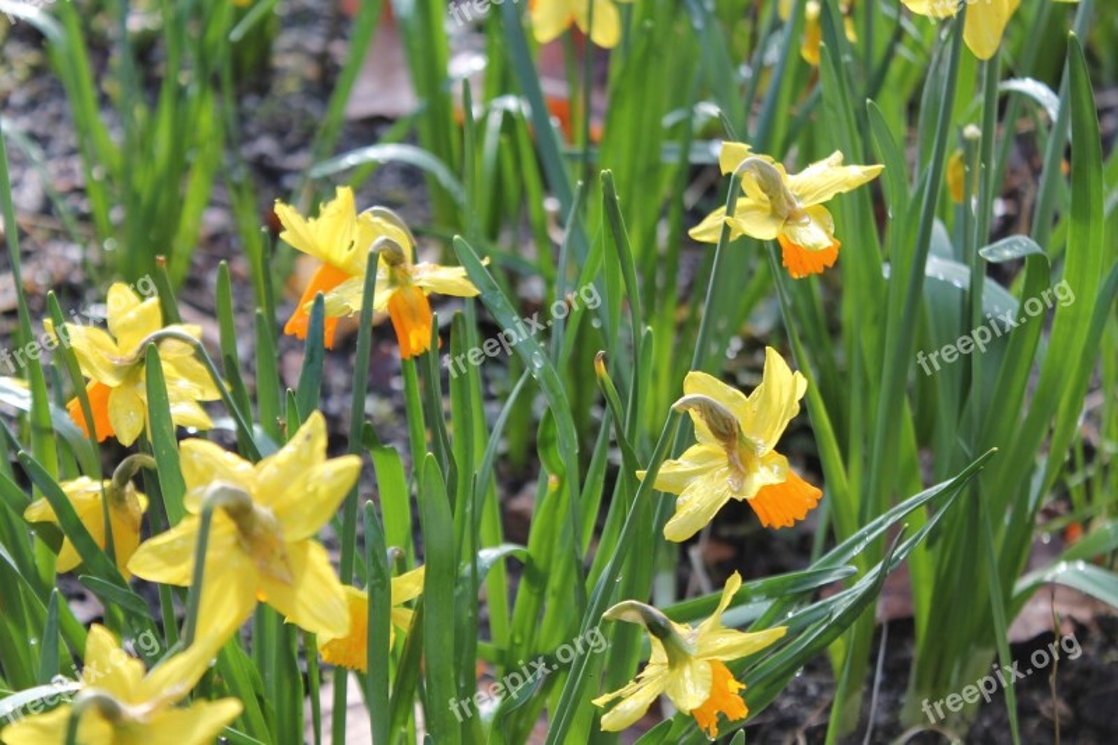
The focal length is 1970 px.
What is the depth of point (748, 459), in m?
0.70
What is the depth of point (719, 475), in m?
0.70
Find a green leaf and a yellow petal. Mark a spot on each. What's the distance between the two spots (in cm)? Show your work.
Green leaf: pixel (439, 604), depth ≈ 69.9 cm
Yellow petal: pixel (830, 179), depth ≈ 74.8 cm
Gap in the image plane ≈ 21.3 cm
Depth gap = 74.8 - 69.9 = 4.9 cm
Straight-line distance = √(gap in the image plane² + depth gap²) = √(21.3² + 4.9²) = 21.9 cm
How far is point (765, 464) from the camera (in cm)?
70.3
